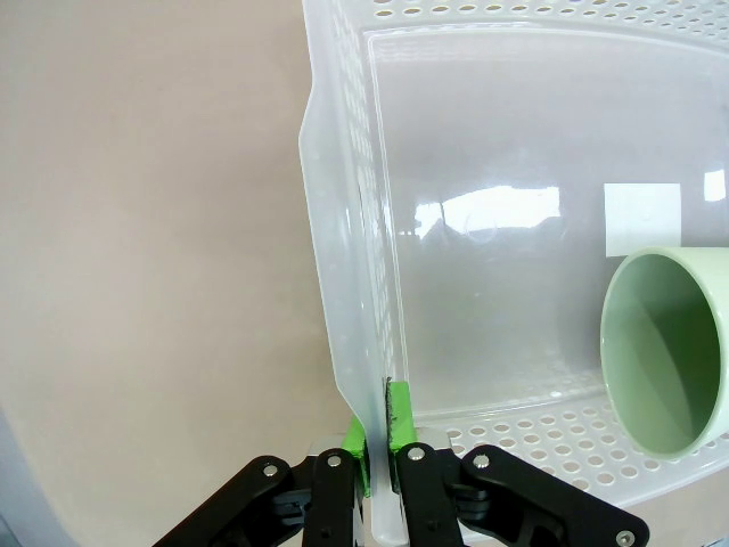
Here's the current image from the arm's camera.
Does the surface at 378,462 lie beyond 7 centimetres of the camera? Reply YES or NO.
YES
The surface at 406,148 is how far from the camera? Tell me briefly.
18.5 centimetres or so.
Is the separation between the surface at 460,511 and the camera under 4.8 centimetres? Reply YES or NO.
NO
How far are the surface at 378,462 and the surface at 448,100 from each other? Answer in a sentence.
It's about 15.5 centimetres.
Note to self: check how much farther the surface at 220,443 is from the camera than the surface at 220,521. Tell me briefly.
16.1 centimetres behind.
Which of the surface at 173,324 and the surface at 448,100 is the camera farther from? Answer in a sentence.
My answer is the surface at 173,324.
